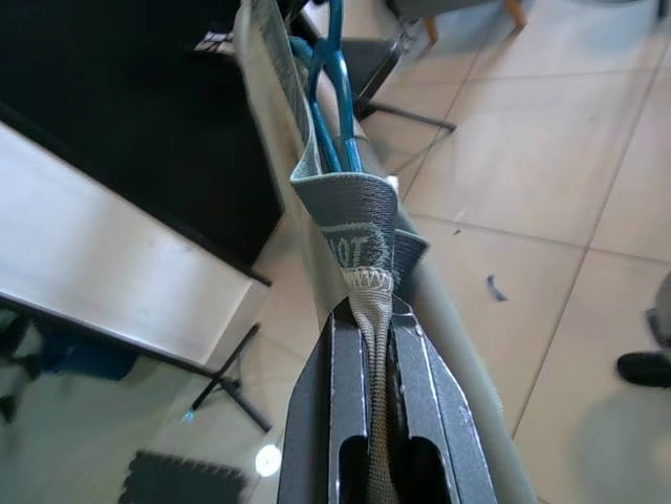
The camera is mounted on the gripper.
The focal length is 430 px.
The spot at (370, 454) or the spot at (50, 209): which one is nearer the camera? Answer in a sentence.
Of the spot at (370, 454) and the spot at (50, 209), the shallower in depth is the spot at (370, 454).
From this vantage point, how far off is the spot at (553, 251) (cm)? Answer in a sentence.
The distance between the lens and the spot at (553, 251) is 105.6 cm.
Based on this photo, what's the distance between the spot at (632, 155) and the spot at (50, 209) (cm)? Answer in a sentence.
distance from the spot at (632, 155) to the spot at (50, 209) is roughly 139.0 cm
